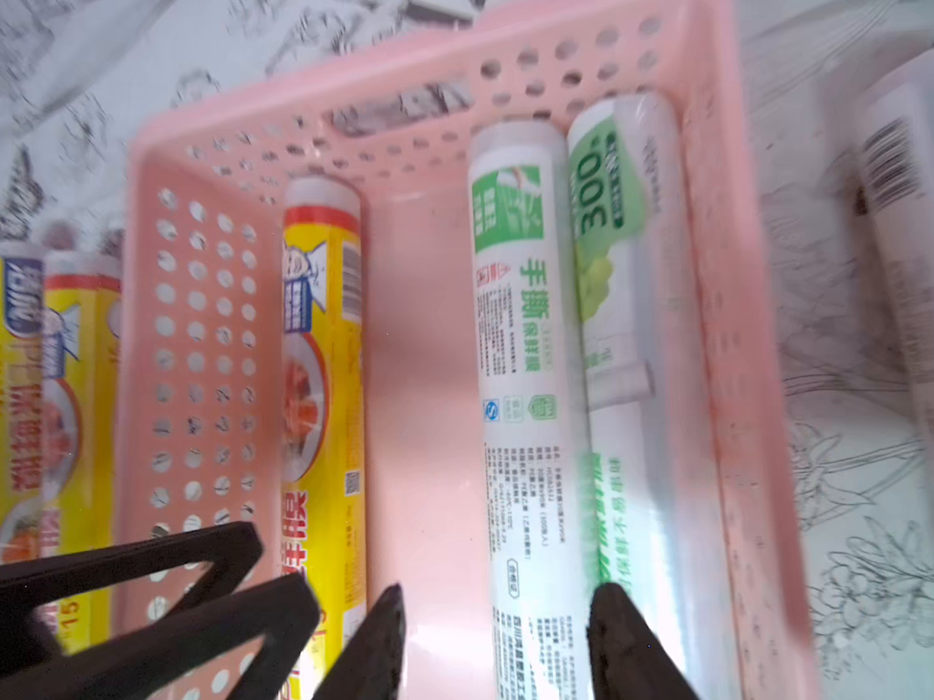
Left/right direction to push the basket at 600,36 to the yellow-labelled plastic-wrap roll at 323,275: left.
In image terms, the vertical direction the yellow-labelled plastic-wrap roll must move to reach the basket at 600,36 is up.
